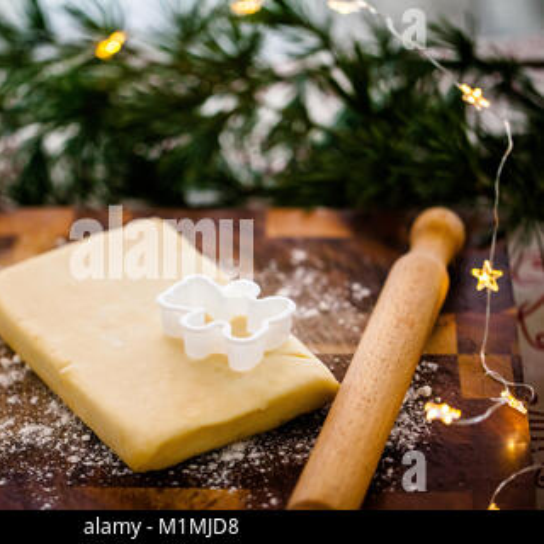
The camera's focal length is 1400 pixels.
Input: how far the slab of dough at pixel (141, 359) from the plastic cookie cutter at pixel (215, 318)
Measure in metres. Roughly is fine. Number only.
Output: 0.05
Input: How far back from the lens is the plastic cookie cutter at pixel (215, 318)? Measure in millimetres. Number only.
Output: 765
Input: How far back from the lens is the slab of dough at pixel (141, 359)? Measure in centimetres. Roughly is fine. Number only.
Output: 74
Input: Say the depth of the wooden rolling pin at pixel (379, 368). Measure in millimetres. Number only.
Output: 720
